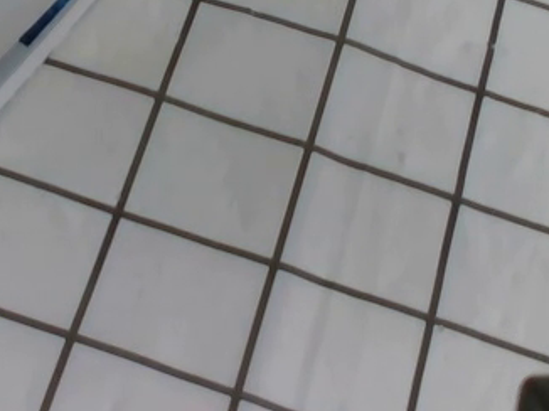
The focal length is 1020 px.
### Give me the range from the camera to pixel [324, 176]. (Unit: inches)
roughly 12.1 in

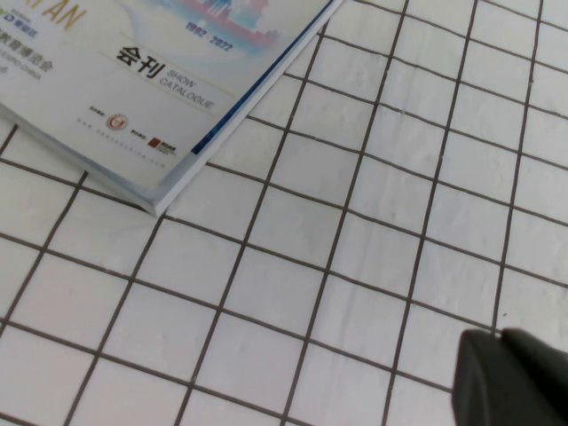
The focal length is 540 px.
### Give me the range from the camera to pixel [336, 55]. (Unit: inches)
roughly 13.6 in

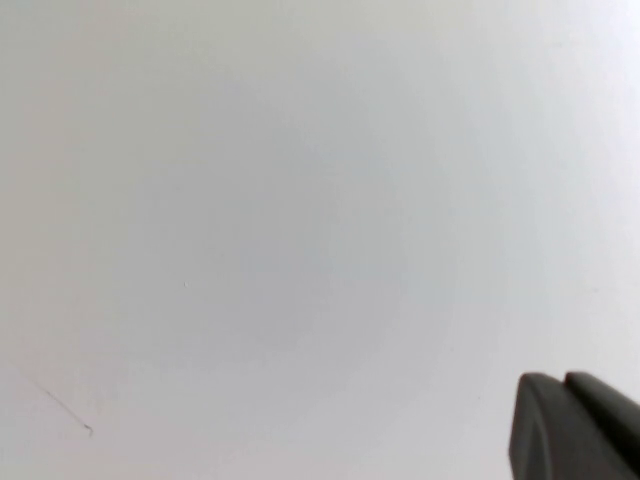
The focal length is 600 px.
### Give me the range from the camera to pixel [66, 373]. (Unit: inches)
roughly 15.5 in

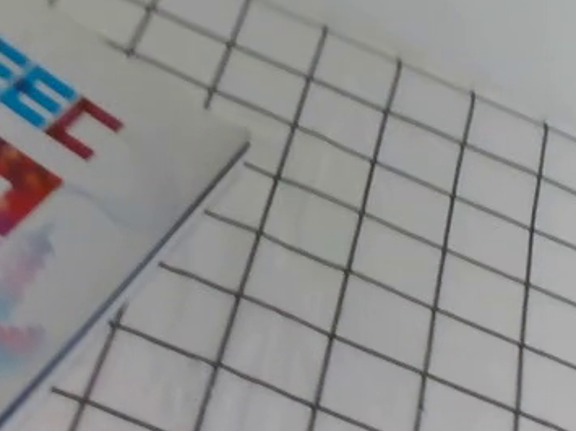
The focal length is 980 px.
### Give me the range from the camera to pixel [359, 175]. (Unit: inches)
roughly 20.3 in

